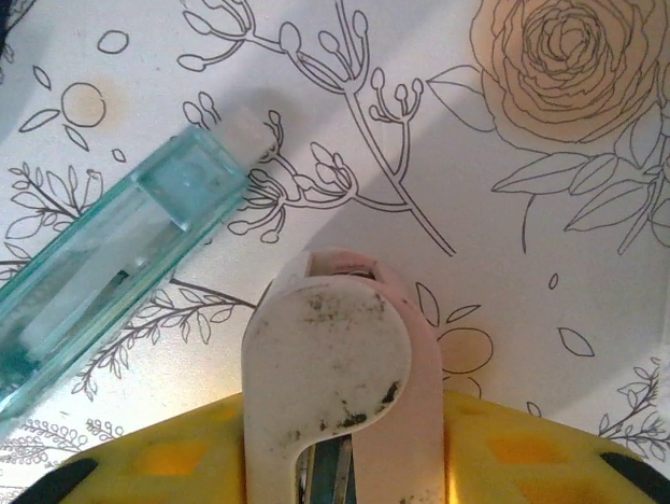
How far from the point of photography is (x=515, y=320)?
89 mm

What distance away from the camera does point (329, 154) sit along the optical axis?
0.084 m

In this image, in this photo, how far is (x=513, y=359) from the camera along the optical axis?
90mm

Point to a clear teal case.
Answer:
(101, 291)

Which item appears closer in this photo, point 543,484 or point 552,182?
point 543,484

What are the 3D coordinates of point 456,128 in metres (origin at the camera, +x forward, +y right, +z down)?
(0.082, 0.024, -0.024)

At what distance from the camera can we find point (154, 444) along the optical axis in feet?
0.231

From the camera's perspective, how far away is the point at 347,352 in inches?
2.48

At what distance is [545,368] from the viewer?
9.0 centimetres

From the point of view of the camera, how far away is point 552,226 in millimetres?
85

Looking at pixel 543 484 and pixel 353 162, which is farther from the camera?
pixel 353 162

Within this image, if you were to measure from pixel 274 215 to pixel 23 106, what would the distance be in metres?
0.055

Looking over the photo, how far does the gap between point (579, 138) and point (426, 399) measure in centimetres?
5.9

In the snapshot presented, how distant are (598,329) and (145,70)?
107 mm

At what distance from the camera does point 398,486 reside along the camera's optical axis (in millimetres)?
70

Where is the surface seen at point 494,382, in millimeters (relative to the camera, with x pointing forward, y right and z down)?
(91, 35, 29)

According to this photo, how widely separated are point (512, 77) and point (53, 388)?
11.9 cm
